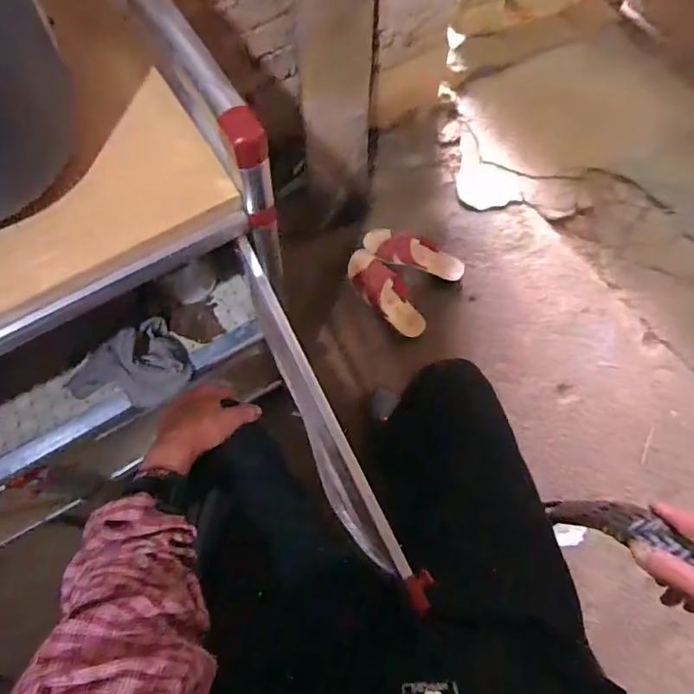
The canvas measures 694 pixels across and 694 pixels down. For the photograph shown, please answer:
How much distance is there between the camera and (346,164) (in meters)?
1.047

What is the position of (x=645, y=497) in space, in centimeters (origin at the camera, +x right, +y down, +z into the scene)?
(63.9, 32.2, 107.5)

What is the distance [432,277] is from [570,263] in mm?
358

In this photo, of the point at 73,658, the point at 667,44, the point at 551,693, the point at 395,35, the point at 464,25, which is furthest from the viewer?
the point at 667,44

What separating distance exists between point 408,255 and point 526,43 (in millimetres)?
948

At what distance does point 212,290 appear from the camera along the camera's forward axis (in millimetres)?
716

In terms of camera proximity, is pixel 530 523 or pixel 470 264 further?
pixel 470 264

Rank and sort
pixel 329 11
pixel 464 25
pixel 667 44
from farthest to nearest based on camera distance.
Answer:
pixel 667 44
pixel 464 25
pixel 329 11

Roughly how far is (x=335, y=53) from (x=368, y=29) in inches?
2.82

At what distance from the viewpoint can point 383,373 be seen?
44.79 inches

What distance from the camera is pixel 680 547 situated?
41.8 cm

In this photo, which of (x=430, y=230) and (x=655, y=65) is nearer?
(x=430, y=230)

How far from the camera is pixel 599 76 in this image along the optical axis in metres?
1.784

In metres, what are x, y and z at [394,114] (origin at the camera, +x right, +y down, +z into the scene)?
(0.115, -0.567, 1.223)

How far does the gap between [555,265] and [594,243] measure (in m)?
0.101

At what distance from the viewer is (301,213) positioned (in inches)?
42.39

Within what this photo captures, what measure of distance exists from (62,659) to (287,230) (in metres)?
0.898

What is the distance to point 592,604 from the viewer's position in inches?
39.15

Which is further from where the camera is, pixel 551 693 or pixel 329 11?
pixel 329 11

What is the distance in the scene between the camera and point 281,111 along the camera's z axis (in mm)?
1080

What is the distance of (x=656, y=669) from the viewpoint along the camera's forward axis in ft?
2.999

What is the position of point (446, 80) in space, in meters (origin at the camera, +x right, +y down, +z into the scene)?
(0.260, -0.702, 1.319)

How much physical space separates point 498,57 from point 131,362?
4.982 feet
